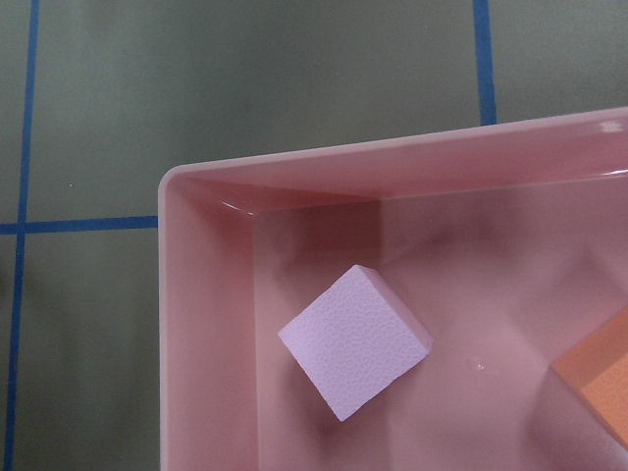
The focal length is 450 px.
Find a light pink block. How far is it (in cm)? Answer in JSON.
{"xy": [356, 339], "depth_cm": 24.6}
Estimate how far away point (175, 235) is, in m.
0.25
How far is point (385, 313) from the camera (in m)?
0.24
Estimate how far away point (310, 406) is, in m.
0.31
